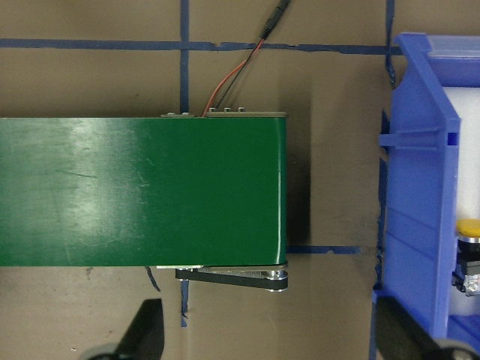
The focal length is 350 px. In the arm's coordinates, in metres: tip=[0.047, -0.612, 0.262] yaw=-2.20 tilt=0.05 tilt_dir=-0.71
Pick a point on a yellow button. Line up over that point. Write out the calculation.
Yellow button: pixel (467, 226)
Going straight down, the gripper lands at: (253, 230)
Error right in the picture ≈ 0.237 m
Error up in the picture ≈ -0.004 m
Picture right, in the arm's axes = (cos(yaw), sin(yaw)) = (cos(-2.20), sin(-2.20)) = (-0.589, -0.808)
Picture up, in the arm's axes = (-sin(yaw), cos(yaw)) = (0.808, -0.589)
Move = error right × picture right + error up × picture up = 0.237 × (-0.589, -0.808) + (-0.004) × (0.808, -0.589) = (-0.143, -0.189) m
Goal = tip + move = (0.047, -0.612) + (-0.143, -0.189) = (-0.096, -0.801) m
Distance to move = √((-0.143)² + (-0.189)²) = 0.237 m
Lined up to begin with (within 0.02 m)? 0.237 ≥ 0.02, so no
